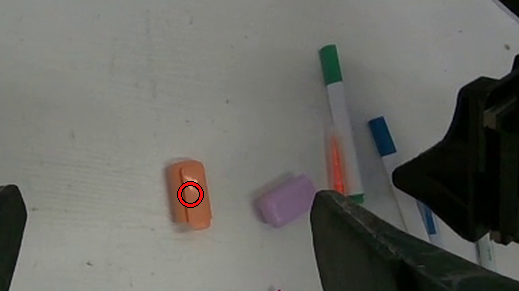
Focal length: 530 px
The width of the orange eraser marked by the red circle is 2.6 cm.
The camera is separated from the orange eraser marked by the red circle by 34.1 cm.
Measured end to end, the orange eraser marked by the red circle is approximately 4.4 cm.
